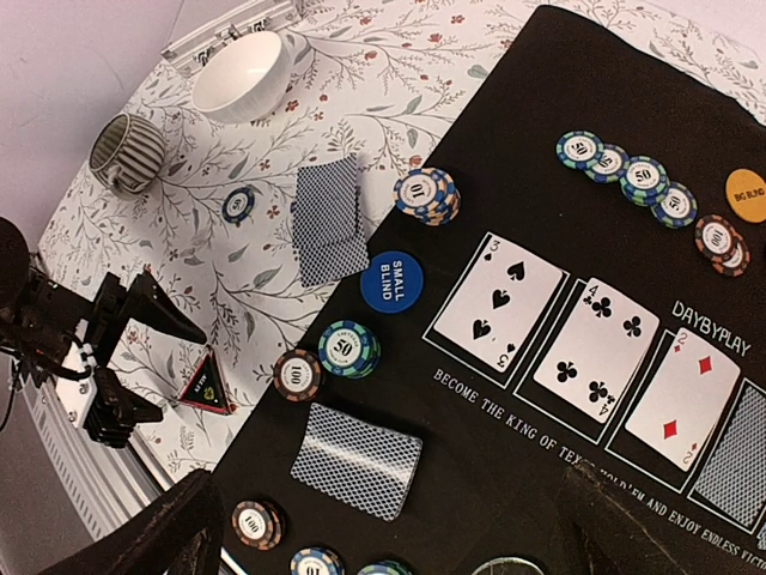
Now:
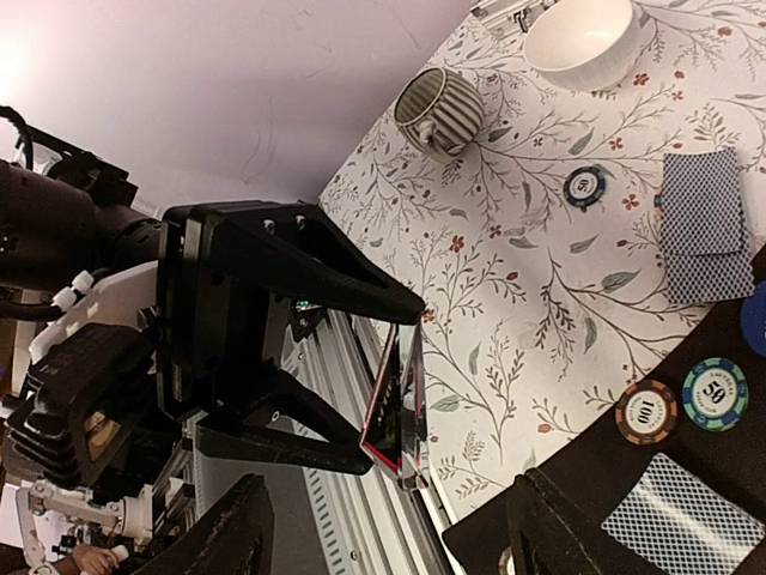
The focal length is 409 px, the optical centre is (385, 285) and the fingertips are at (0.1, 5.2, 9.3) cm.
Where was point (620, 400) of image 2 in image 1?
[275, 370]
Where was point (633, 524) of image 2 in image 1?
[312, 468]
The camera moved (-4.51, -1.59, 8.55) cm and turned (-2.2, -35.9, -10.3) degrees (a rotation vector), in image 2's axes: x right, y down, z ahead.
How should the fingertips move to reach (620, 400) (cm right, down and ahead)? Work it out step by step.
In image 1: (275, 370)
Lens distortion: too large to triangulate
Depth by eye ≈ 21.7 cm
Right of the camera ≈ 14.5 cm
Down from the camera ≈ 7.1 cm
From the fingertips = (right, down, depth) − fingertips = (14.5, 7.1, 21.7) − (0.1, 5.2, 9.3) = (14.4, 1.9, 12.4) cm
Would closing now pinch that exact spot? no
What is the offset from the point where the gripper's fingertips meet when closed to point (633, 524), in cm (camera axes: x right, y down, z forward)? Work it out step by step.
In image 1: (312, 468)
Lens distortion: too large to triangulate
Depth by eye ≈ 18.1 cm
Right of the camera ≈ 14.6 cm
Down from the camera ≈ 14.0 cm
From the fingertips = (right, down, depth) − fingertips = (14.6, 14.0, 18.1) − (0.1, 5.2, 9.3) = (14.5, 8.8, 8.8) cm
Would closing now pinch that exact spot? no
